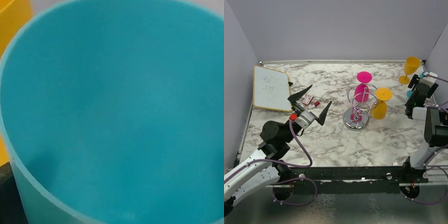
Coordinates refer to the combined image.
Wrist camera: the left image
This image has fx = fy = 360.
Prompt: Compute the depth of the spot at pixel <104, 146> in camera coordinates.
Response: approximately 15.9 centimetres

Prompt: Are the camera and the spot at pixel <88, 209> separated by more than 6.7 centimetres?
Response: yes

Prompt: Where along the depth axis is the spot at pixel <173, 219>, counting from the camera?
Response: approximately 15.8 centimetres

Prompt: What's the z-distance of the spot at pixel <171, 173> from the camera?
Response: approximately 15.9 centimetres

